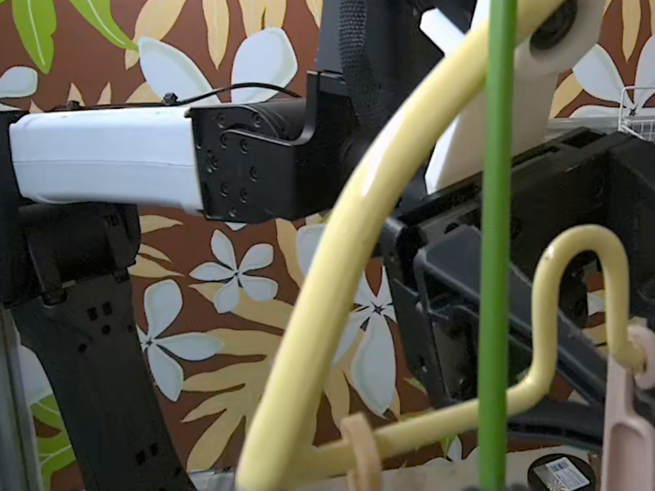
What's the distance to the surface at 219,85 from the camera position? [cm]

Its depth is about 71.7 cm.

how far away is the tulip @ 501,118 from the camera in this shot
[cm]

I'd say 8.8 cm.

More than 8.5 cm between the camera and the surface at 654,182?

Yep.

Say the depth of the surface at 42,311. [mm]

It's about 481 mm away.

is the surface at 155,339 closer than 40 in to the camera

Yep.

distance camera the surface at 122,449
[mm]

Estimated at 498 mm.

